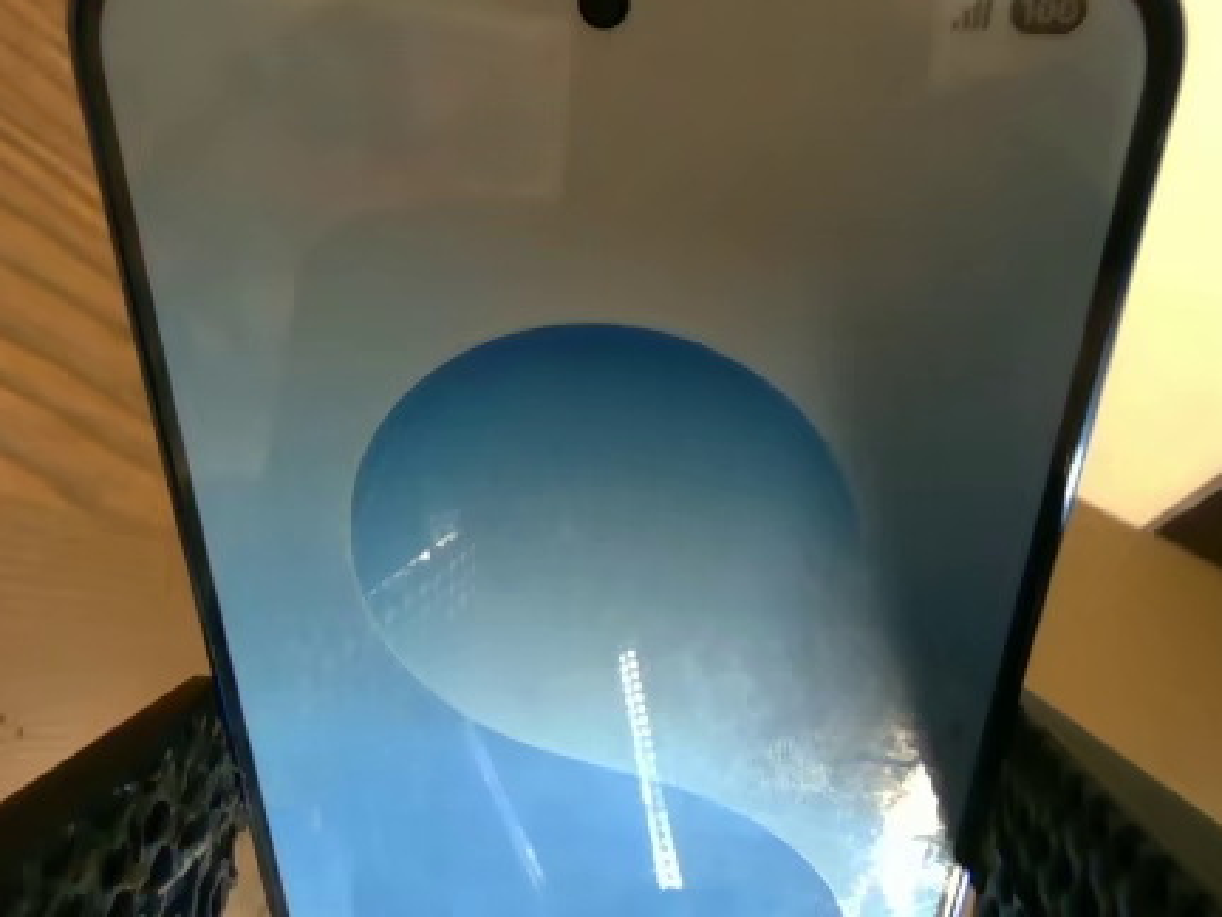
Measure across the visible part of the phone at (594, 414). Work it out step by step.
Physical span ≈ 7.3 cm
Endpoints: (154, 414), (1087, 414)
Apparent span = 1087 − 154 = 933 px
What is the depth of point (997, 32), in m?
0.060
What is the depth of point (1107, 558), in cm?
84.6
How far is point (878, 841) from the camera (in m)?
0.088
